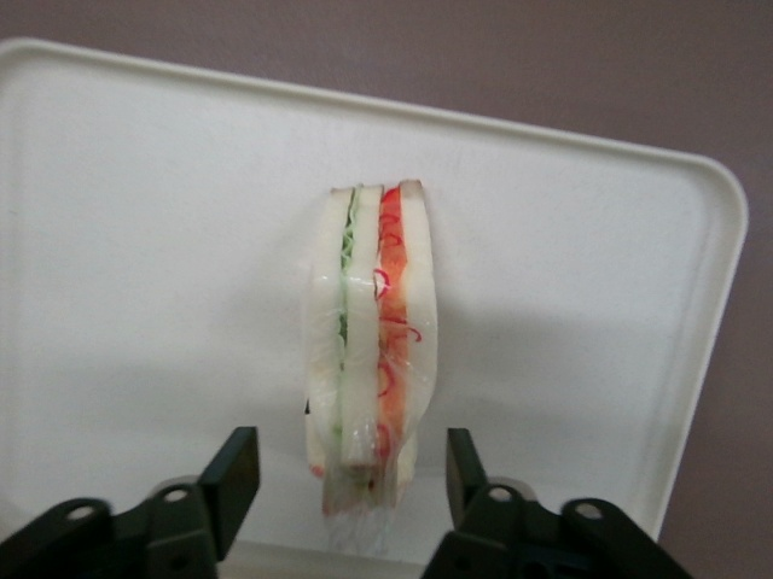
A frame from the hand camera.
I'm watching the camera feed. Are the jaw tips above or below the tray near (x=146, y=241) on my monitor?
Below.
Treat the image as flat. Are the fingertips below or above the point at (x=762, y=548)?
Above.
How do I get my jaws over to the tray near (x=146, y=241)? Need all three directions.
Left by 11.1 cm / up by 6.7 cm / forward by 8.6 cm.
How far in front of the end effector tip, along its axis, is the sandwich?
2.1 cm.
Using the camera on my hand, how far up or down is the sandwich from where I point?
Up by 2.8 cm.
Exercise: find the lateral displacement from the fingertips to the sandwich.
Right by 0.4 cm.
